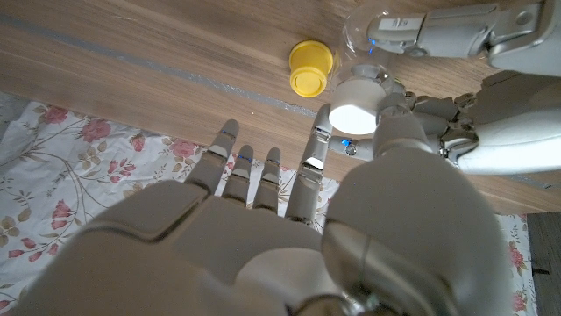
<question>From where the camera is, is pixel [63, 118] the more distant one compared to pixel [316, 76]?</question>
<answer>Yep</answer>
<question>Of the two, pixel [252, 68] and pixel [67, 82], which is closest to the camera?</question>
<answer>Pixel [252, 68]</answer>
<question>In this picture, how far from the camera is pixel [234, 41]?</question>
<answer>23.9 centimetres</answer>
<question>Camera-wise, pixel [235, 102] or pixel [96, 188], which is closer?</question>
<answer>Pixel [235, 102]</answer>
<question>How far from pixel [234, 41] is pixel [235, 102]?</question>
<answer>11.3 centimetres</answer>
